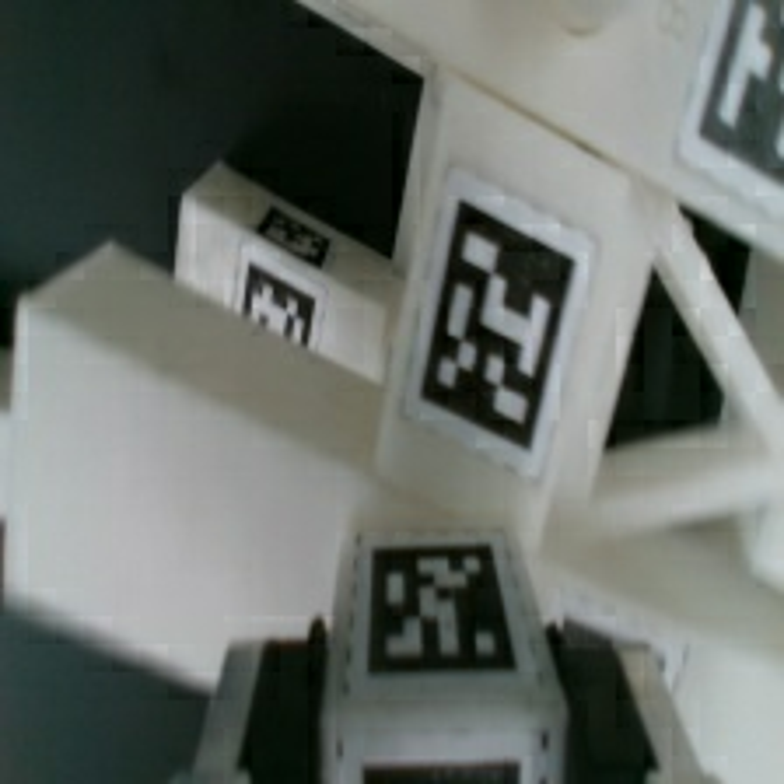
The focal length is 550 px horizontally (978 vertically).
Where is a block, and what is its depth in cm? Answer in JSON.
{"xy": [246, 250], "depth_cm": 16.3}
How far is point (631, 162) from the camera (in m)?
0.088
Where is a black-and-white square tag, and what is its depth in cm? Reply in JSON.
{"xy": [498, 313], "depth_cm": 9.3}
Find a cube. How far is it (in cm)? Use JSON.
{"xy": [442, 666], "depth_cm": 6.8}
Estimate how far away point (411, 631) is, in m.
0.071
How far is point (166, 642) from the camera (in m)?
0.103
